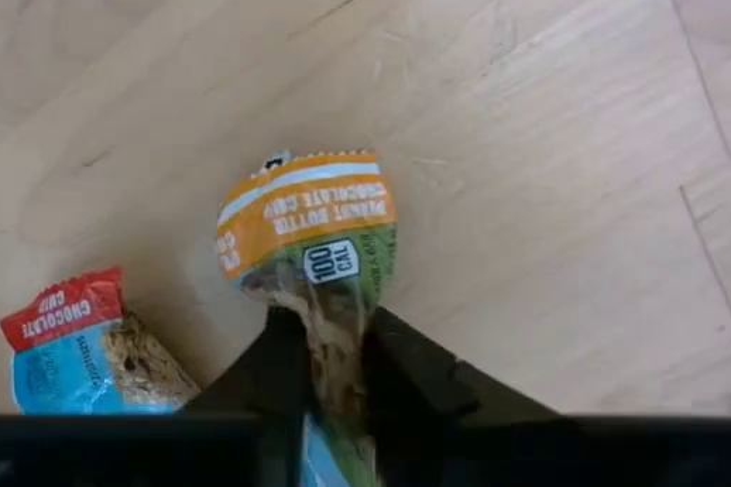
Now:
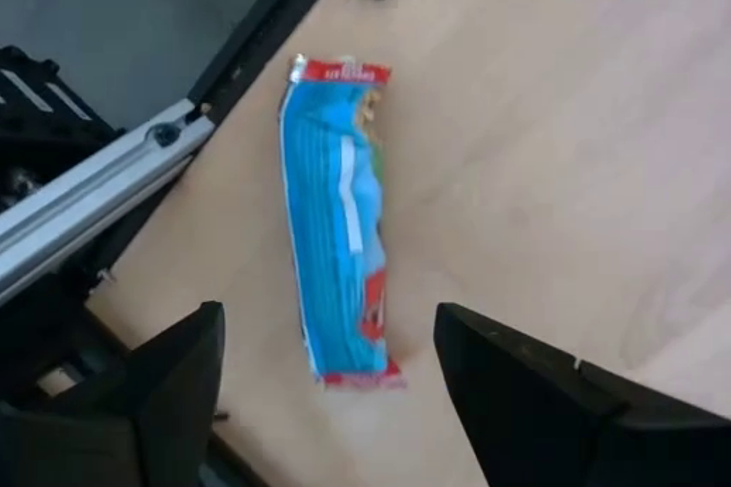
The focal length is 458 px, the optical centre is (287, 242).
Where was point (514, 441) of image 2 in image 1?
on the gripper
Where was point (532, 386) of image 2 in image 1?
on the gripper
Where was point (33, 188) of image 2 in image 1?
out of view
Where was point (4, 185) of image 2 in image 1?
out of view
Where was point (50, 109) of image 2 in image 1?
out of view
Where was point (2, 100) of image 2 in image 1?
out of view
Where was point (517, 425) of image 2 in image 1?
on the gripper
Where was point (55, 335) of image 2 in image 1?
out of view
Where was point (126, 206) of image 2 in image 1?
out of view
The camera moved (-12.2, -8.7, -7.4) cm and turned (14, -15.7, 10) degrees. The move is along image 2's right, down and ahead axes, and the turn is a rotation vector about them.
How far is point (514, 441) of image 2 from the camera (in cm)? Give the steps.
Match in image 1: it moves with the camera, so can't triangulate
Estimated depth ~ 7.6 cm
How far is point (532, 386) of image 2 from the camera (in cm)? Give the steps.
Match in image 1: it moves with the camera, so can't triangulate
Estimated depth ~ 7.0 cm
